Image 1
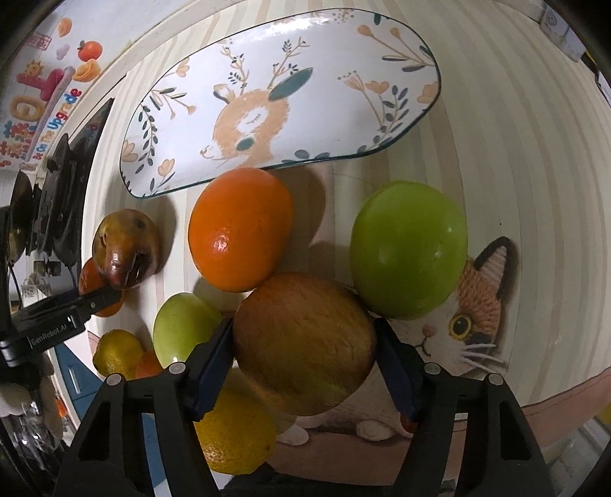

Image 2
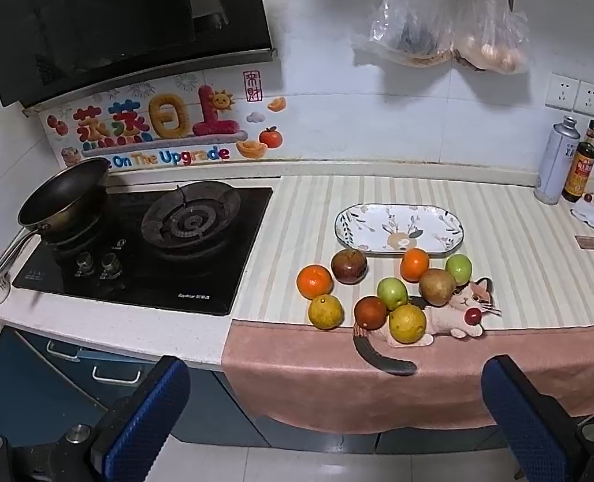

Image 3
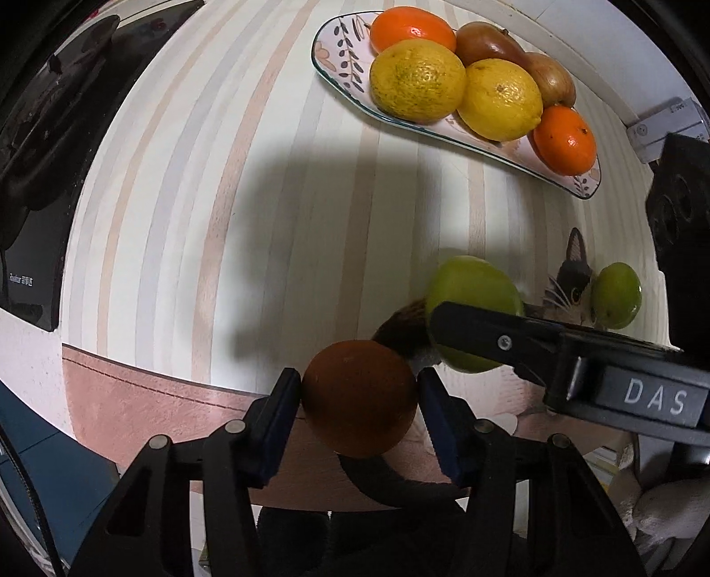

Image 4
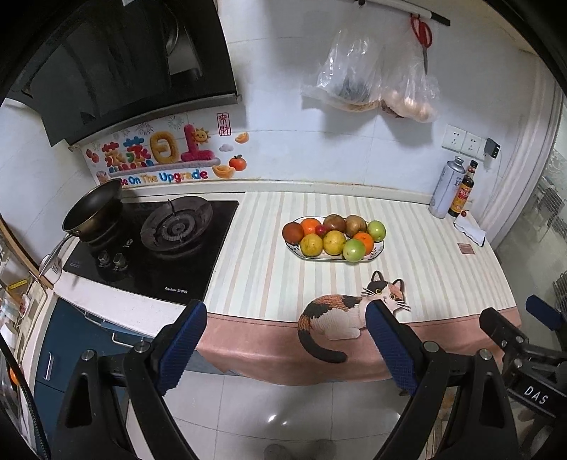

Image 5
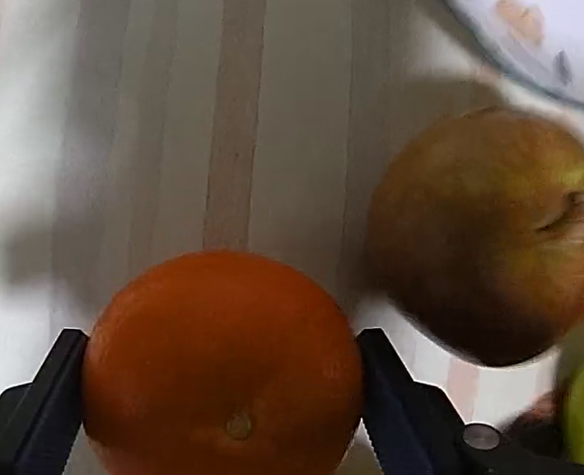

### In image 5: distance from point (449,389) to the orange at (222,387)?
98 millimetres

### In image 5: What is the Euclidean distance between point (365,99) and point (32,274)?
114 millimetres

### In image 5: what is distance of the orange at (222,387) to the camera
89 millimetres

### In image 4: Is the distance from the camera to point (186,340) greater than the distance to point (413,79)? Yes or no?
No

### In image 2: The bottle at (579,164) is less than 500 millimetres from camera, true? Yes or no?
No

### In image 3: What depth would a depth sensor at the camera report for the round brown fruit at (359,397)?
98 millimetres

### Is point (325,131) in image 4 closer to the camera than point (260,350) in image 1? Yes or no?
No

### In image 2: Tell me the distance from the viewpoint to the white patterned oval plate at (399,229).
752 millimetres

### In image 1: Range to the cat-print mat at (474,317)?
112 millimetres

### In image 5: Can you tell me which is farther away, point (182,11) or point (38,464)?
Point (182,11)

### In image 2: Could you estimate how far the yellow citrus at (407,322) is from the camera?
526 millimetres

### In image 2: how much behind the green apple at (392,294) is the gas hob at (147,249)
219 millimetres

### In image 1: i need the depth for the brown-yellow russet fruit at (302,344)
83 millimetres

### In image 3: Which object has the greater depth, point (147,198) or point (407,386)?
Point (147,198)

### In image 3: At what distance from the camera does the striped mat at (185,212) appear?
139 millimetres

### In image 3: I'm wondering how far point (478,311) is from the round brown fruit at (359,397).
57 millimetres

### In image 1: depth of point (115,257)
128 millimetres

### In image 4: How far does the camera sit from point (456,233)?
622 millimetres

